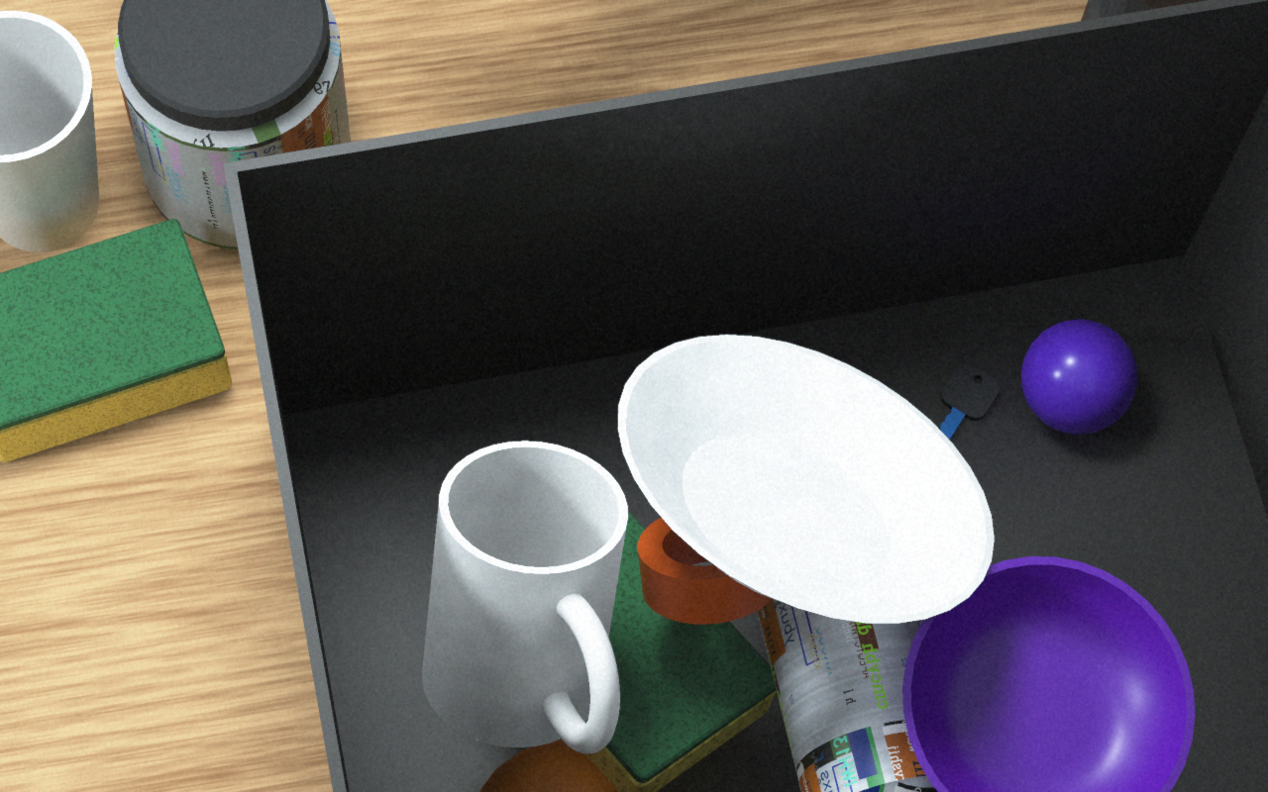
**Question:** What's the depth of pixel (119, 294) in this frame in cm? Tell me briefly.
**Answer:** The distance between the lens and pixel (119, 294) is 115.9 cm.

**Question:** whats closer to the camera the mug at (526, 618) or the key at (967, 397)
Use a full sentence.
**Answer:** In the comparison between the mug at (526, 618) and the key at (967, 397), the closer to the camera is the mug.

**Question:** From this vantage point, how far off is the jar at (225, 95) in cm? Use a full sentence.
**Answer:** The distance from the camera to the jar at (225, 95) comes out to 110.8 cm.

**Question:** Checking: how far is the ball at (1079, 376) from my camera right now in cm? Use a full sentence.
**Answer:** From the viewpoint of this photo, the ball at (1079, 376) is 115.2 cm away.

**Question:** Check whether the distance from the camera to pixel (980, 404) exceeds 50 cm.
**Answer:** Yes.

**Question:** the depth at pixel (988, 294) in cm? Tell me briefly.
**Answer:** Looking through the camera, pixel (988, 294) is about 121.5 cm away.

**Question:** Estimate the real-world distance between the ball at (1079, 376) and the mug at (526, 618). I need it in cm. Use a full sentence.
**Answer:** The estimated distance from the mug at (526, 618) to the ball at (1079, 376) is 29.8 cm.

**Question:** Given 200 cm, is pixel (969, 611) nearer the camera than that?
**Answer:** Yes.

